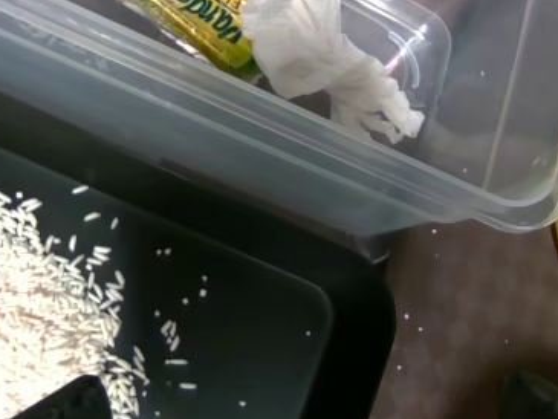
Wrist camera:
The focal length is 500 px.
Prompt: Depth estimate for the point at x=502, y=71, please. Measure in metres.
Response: 0.19

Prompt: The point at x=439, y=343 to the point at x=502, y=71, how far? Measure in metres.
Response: 0.12

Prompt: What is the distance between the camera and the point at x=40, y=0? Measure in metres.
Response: 0.11

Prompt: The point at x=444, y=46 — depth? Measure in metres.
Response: 0.25

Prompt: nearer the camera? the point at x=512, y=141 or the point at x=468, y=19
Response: point at x=512, y=141

